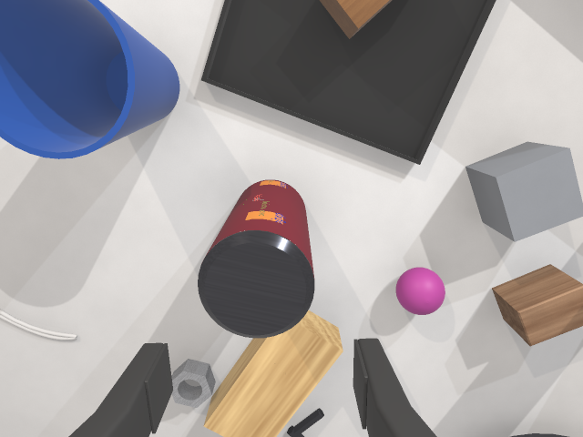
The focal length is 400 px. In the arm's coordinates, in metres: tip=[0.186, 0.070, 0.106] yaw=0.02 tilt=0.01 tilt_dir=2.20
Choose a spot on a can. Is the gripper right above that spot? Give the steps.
Can: at (260, 264)
Where the gripper would land: (270, 294)
Gap right in the image ≈ -0.004 m
Gap up in the image ≈ 0.014 m
Image right, in the arm's axes = (cos(yaw), sin(yaw)) = (cos(0.02), sin(0.02)) = (1.000, 0.020)
Image up, in the arm's axes = (-sin(yaw), cos(yaw)) = (-0.020, 1.000)
Move = gap right × image right + gap up × image up = -0.004 × (1.000, 0.020) + 0.014 × (-0.020, 1.000) = (-0.004, 0.014) m
Goal = tip + move = (0.186, 0.070) + (-0.004, 0.014) = (0.182, 0.084) m
Distance to move = √((-0.004)² + 0.014²) = 0.015 m
Lined up (within 0.02 m)? 0.015 < 0.02, so yes
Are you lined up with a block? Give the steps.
Block: at (273, 380)
Where the gripper would land: (270, 294)
Gap right in the image ≈ -0.007 m
Gap up in the image ≈ -0.122 m
Image right, in the arm's axes = (cos(yaw), sin(yaw)) = (cos(0.02), sin(0.02)) = (1.000, 0.020)
Image up, in the arm's axes = (-sin(yaw), cos(yaw)) = (-0.020, 1.000)
Move = gap right × image right + gap up × image up = -0.007 × (1.000, 0.020) + (-0.122) × (-0.020, 1.000) = (-0.005, -0.122) m
Goal = tip + move = (0.186, 0.070) + (-0.005, -0.122) = (0.181, -0.052) m
Distance to move = √((-0.005)² + (-0.122)²) = 0.122 m
Lined up (within 0.02 m)? 0.122 ≥ 0.02, so no
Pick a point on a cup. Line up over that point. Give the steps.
Cup: at (76, 77)
Where the gripper would land: (270, 294)
Gap right in the image ≈ -0.121 m
Gap up in the image ≈ 0.099 m
Image right, in the arm's axes = (cos(yaw), sin(yaw)) = (cos(0.02), sin(0.02)) = (1.000, 0.020)
Image up, in the arm's axes = (-sin(yaw), cos(yaw)) = (-0.020, 1.000)
Move = gap right × image right + gap up × image up = -0.121 × (1.000, 0.020) + 0.099 × (-0.020, 1.000) = (-0.123, 0.097) m
Goal = tip + move = (0.186, 0.070) + (-0.123, 0.097) = (0.063, 0.167) m
Distance to move = √((-0.123)² + 0.097²) = 0.157 m
Lined up before the move (within 0.02 m)? 0.157 ≥ 0.02, so no
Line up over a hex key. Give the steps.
Hex key: at (305, 423)
Where the gripper would land: (270, 294)
Gap right in the image ≈ 0.017 m
Gap up in the image ≈ -0.188 m
Image right, in the arm's axes = (cos(yaw), sin(yaw)) = (cos(0.02), sin(0.02)) = (1.000, 0.020)
Image up, in the arm's axes = (-sin(yaw), cos(yaw)) = (-0.020, 1.000)
Move = gap right × image right + gap up × image up = 0.017 × (1.000, 0.020) + (-0.188) × (-0.020, 1.000) = (0.021, -0.188) m
Goal = tip + move = (0.186, 0.070) + (0.021, -0.188) = (0.207, -0.118) m
Distance to move = √(0.021² + (-0.188)²) = 0.189 m
Lined up before the move (within 0.02 m)? 0.189 ≥ 0.02, so no
